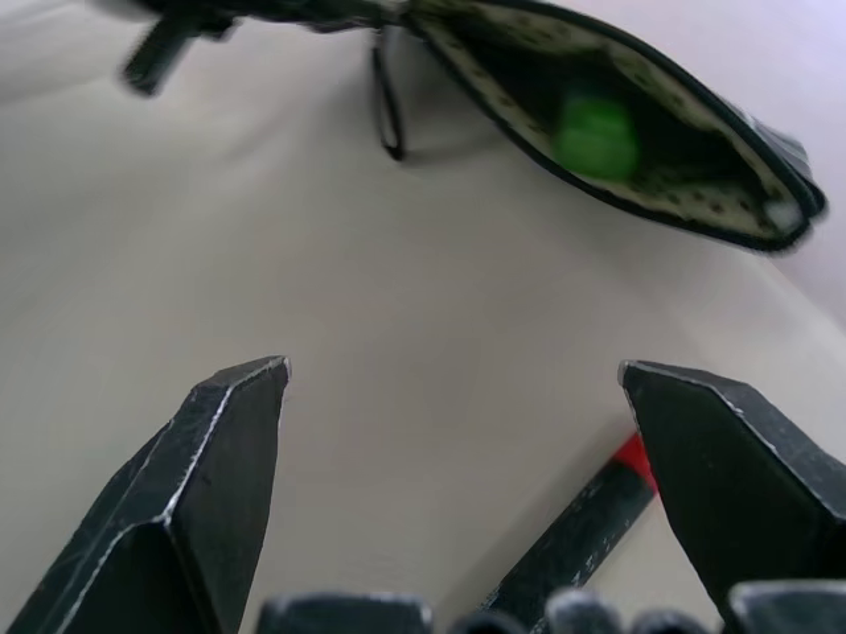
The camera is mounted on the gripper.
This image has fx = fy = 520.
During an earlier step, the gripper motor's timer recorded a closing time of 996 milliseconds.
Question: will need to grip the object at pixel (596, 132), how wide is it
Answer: 3.1 cm

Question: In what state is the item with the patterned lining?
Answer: Open

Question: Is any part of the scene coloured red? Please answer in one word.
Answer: Yes

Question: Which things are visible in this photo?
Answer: A pouch with a green object inside, a dark stick-like object with a red end, a blurry dark object at the top left and two dark gripper jaws are visible on or above a pale surface.

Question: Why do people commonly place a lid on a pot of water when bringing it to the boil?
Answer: A lid traps heat and steam, so the water boils sooner.

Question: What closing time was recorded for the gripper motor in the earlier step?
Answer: The recorded closing time was 996 milliseconds.

